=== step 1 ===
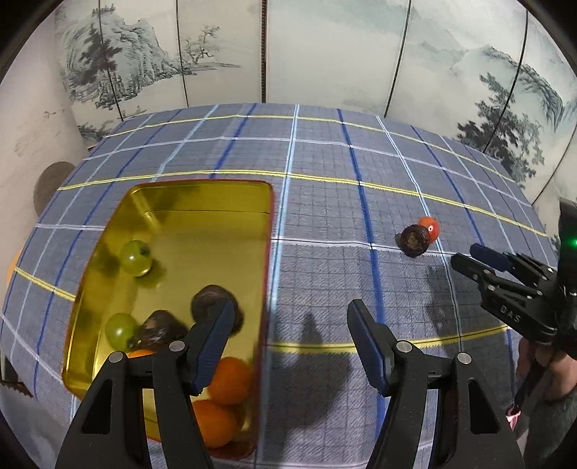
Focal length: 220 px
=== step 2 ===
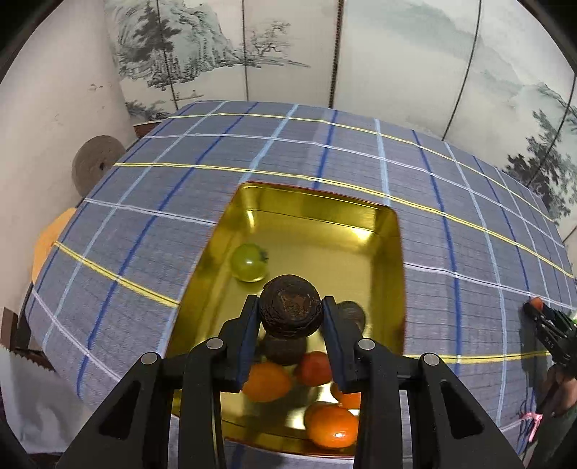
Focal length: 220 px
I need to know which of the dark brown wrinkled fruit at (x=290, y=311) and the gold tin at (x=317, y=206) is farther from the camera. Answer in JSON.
{"value": "gold tin"}
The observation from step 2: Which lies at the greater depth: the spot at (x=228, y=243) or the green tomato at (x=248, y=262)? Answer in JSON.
{"value": "spot at (x=228, y=243)"}
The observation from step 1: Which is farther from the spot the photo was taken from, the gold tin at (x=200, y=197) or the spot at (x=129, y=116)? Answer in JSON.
{"value": "spot at (x=129, y=116)"}
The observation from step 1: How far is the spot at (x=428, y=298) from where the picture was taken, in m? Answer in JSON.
{"value_m": 0.20}
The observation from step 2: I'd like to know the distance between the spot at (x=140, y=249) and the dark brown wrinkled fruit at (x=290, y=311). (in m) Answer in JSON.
{"value_m": 0.24}
